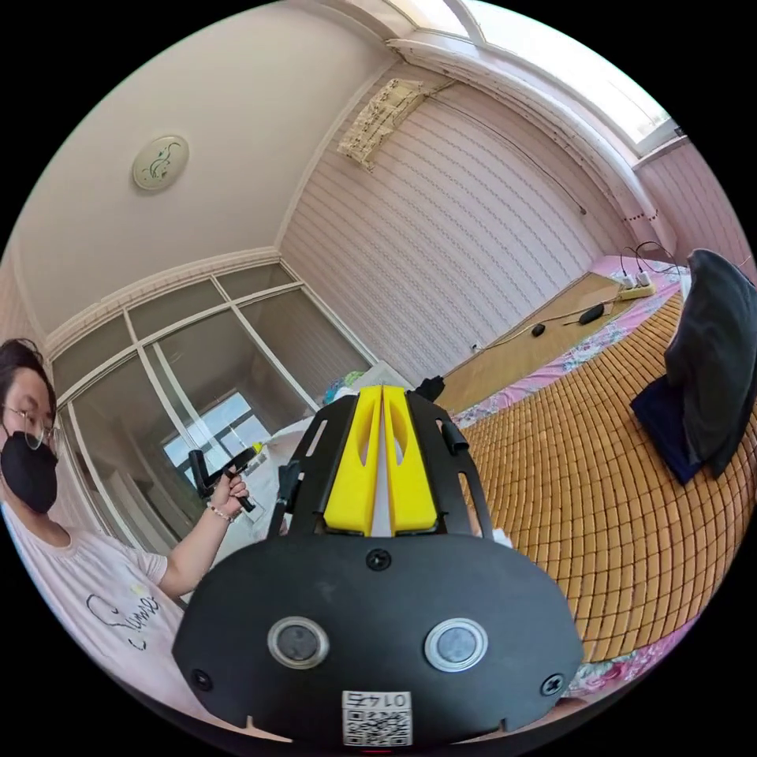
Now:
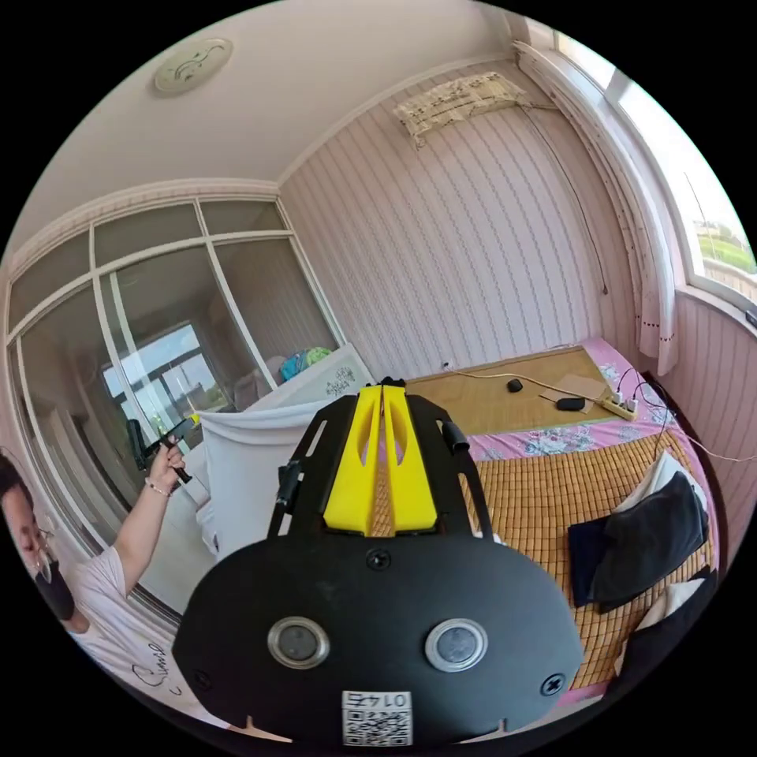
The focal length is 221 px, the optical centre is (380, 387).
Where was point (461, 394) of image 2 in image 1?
[493, 362]
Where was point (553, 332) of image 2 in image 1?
[559, 272]
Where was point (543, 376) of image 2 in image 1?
[562, 310]
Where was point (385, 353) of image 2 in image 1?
[416, 358]
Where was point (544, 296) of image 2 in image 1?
[533, 243]
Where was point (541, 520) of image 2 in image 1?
[599, 416]
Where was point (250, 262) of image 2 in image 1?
[273, 314]
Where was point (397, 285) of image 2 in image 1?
[403, 292]
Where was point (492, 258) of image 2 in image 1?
[472, 232]
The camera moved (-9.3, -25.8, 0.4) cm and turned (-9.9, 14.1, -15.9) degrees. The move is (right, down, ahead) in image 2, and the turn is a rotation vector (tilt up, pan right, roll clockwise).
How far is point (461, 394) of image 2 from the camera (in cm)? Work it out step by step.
Same point in image 1: (493, 362)
Lens distortion: too large to triangulate
Estimated depth ≈ 128.3 cm
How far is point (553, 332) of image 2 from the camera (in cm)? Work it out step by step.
Same point in image 1: (559, 272)
Lens distortion: too large to triangulate
Estimated depth ≈ 120.4 cm
